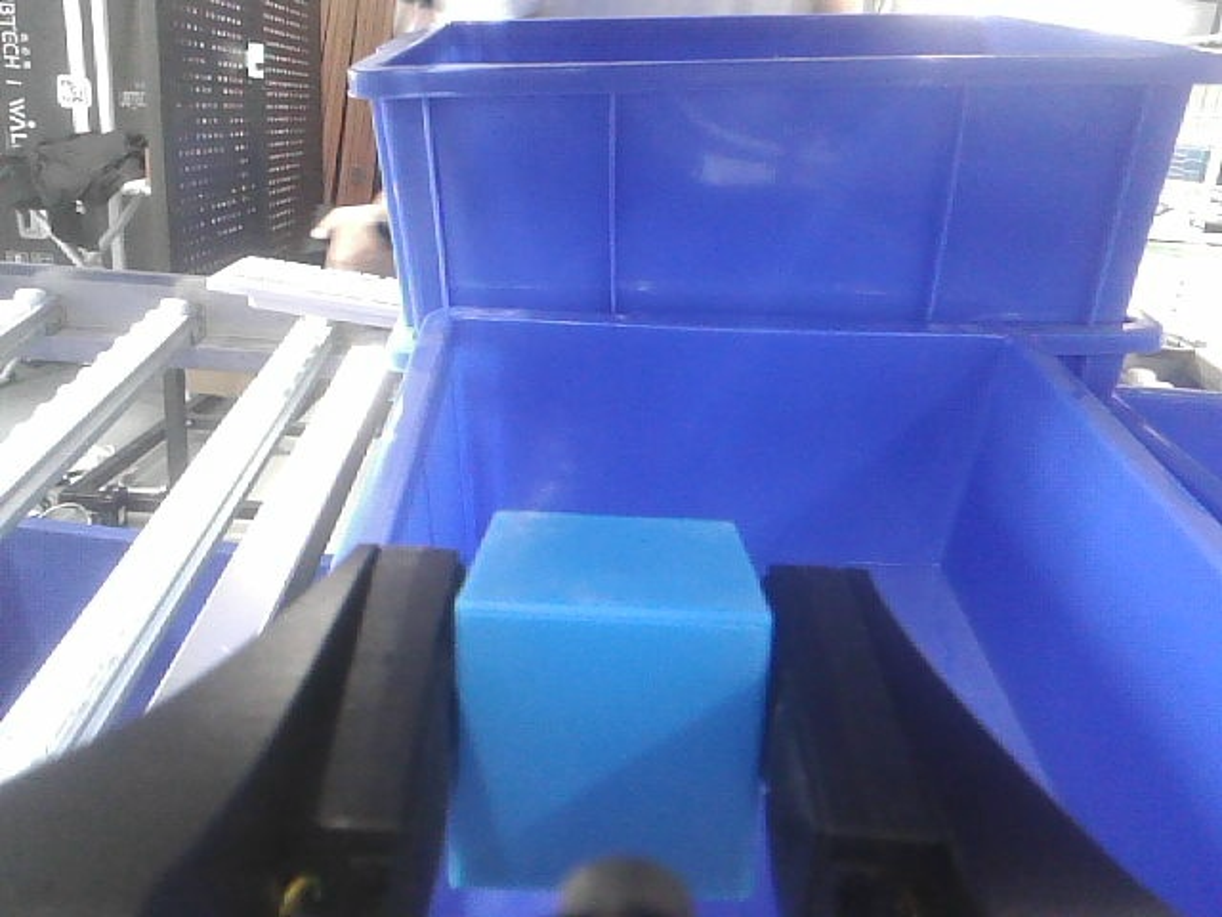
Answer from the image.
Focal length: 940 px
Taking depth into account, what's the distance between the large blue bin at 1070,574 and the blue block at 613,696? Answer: 43.4 centimeters
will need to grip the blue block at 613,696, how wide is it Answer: 3.4 centimeters
